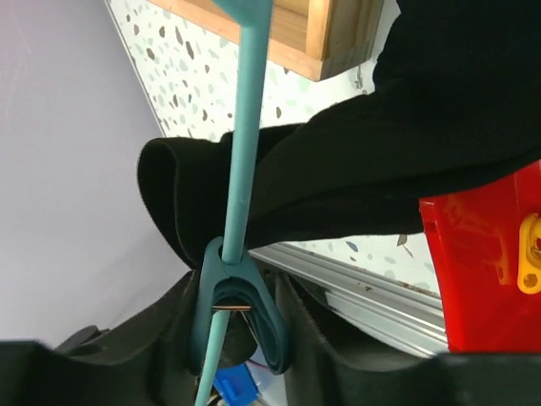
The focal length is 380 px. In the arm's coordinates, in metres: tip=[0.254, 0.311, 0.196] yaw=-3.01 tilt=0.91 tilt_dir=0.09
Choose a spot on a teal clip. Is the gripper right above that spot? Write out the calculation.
Teal clip: at (230, 276)
Going straight down, the gripper lands at: (484, 121)
Gap right in the picture ≈ 0.011 m, ignoring height (the point only appears left of the landing spot because of the viewpoint)
Gap up in the picture ≈ 0.024 m, ignoring height (the point only appears below the landing spot because of the viewpoint)
Picture right, in the arm's axes = (cos(yaw), sin(yaw)) = (cos(-3.01), sin(-3.01)) = (-0.991, -0.131)
Picture up, in the arm's axes = (-sin(yaw), cos(yaw)) = (0.131, -0.991)
Move = gap right · picture right + gap up · picture up = 0.011 · (-0.991, -0.131) + 0.024 · (0.131, -0.991) = (-0.008, -0.025) m
Target = tip + move = (0.254, 0.311) + (-0.008, -0.025) = (0.246, 0.286) m
Distance to move = √((-0.008)² + (-0.025)²) = 0.026 m
Lined up (within 0.02 m)? 0.026 ≥ 0.02, so no
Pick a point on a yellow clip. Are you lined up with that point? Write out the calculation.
Yellow clip: at (527, 262)
Going straight down, the gripper lands at: (484, 121)
Gap right in the picture ≈ 0.067 m
Gap up in the picture ≈ -0.060 m
Picture right, in the arm's axes = (cos(yaw), sin(yaw)) = (cos(-3.01), sin(-3.01)) = (-0.991, -0.131)
Picture up, in the arm's axes = (-sin(yaw), cos(yaw)) = (0.131, -0.991)
Move = gap right · picture right + gap up · picture up = 0.067 · (-0.991, -0.131) + (-0.060) · (0.131, -0.991) = (-0.074, 0.051) m
Target = tip + move = (0.254, 0.311) + (-0.074, 0.051) = (0.180, 0.362) m
Distance to move = √((-0.074)² + 0.051²) = 0.090 m
Lined up (within 0.02 m)? 0.090 ≥ 0.02, so no
